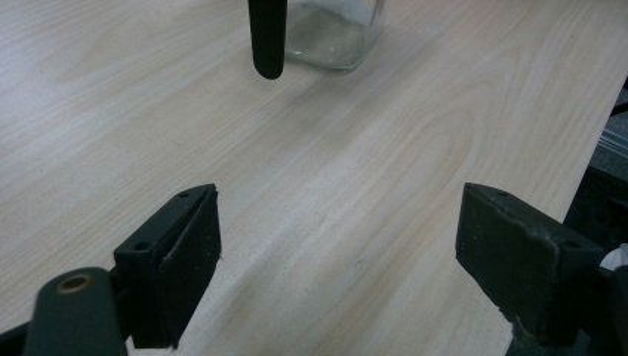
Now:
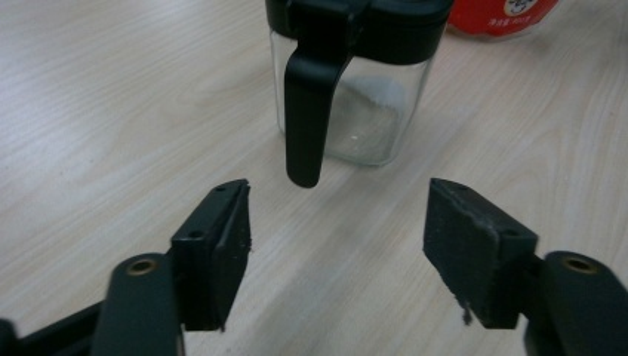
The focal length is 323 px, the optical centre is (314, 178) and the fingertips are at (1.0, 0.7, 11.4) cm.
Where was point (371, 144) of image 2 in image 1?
[339, 54]
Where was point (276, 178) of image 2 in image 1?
[247, 80]
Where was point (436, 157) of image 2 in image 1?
[400, 67]
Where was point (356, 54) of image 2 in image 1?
out of view
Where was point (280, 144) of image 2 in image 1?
[250, 50]
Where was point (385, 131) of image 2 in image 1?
[353, 43]
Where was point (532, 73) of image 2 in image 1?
[502, 1]
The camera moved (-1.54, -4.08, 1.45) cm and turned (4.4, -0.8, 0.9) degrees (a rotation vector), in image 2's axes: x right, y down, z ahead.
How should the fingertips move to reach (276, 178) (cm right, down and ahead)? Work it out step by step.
Match in image 1: (247, 80)
Lens distortion: small
With the camera's turn undone = (247, 80) rotated by (-4.4, 0.8, -0.9) degrees = (252, 108)
Parallax in y = 108 - 178 = -70 px
Pixels from centre = 108 - 178 = -70 px
Depth = (focal length · move down - pixels from centre · move ahead) / parallax = (323 · (-4.08) - (-70) · 1.45) / (-70) = (-1317.84 - (-101.5)) / (-70) = -1216.34 / (-70) = 17.4 cm
Right of the camera = (x - centre x) · depth / focal length = (276 - 314) · 17.4 / 323 = -2.0 cm
Down from the camera = (y - centre y) · depth / focal length = (178 - 178) · 17.4 / 323 = 0.0 cm
Offset = (right, down, depth) - fingertips = (-2.0, 0.0, 17.4) - (1.0, 0.7, 11.4) = (-3.0, -0.7, 6.0) cm
Between the fingers? no
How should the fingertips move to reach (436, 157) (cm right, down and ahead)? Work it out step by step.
Match in image 1: (400, 67)
Lens distortion: small
With the camera's turn undone = (400, 67) rotated by (-4.4, 0.8, -0.9) degrees = (401, 92)
Parallax in y = 92 - 157 = -65 px
Pixels from centre = 92 - 178 = -86 px
Depth = (focal length · move down - pixels from centre · move ahead) / parallax = (323 · (-4.08) - (-86) · 1.45) / (-65) = (-1317.84 - (-124.7)) / (-65) = -1193.14 / (-65) = 18.4 cm
Right of the camera = (x - centre x) · depth / focal length = (436 - 314) · 18.4 / 323 = 6.9 cm
Down from the camera = (y - centre y) · depth / focal length = (157 - 178) · 18.4 / 323 = -1.2 cm
Offset = (right, down, depth) - fingertips = (6.9, -1.2, 18.4) - (1.0, 0.7, 11.4) = (5.9, -1.9, 7.0) cm
Between the fingers? no
